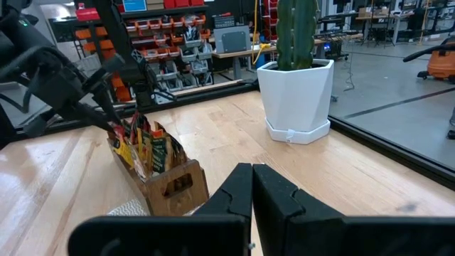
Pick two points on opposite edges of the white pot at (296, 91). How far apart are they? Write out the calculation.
Real span: about 12.6 cm
Opposite edges: (263, 104), (330, 100)
Span in pixels = sqrt((330 - 263)^2 + (104 - 100)^2) = 67 px
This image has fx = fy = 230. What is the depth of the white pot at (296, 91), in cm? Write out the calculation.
Distance from the camera = focal length * real span / span in pixels = 230 * 12.6 / 67 = 43.3 cm
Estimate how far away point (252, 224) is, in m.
0.284
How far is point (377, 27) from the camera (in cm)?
448.2
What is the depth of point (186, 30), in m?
2.118
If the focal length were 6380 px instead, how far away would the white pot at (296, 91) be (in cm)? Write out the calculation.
Distance from the camera = focal length * real span / span in pixels = 6380 * 12.6 / 67 = 1199.8 cm
